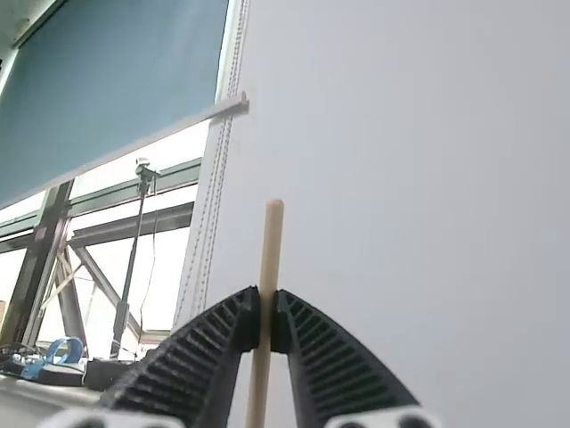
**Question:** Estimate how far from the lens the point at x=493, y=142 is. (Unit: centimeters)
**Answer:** 43.6 centimeters

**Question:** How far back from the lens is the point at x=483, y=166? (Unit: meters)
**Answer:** 0.434 meters

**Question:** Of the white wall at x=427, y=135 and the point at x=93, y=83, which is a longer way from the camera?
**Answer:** The point at x=93, y=83

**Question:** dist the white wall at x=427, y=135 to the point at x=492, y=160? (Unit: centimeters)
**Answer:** 7.9 centimeters

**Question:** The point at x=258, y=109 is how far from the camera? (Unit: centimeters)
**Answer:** 67.2 centimeters

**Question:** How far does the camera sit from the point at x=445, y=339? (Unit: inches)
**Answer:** 15.8 inches

